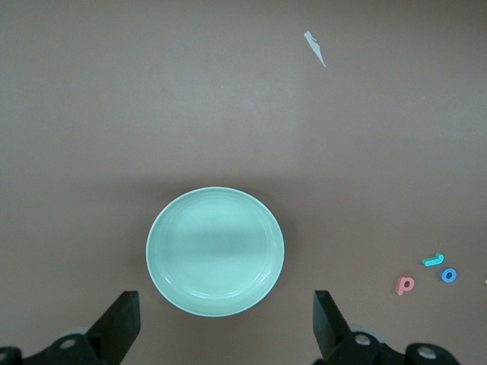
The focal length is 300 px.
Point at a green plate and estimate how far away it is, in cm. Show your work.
Position in the image: (215, 251)
Opposite edges: (146, 251), (283, 251)
Span in pixels = 283 - 146 = 137 px
Real span: about 19.6 cm
Depth = focal length * real span / span in pixels = 300 * 19.6 / 137 = 42.9 cm
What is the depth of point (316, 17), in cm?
40.9
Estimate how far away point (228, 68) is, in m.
0.41
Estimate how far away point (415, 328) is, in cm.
50.3
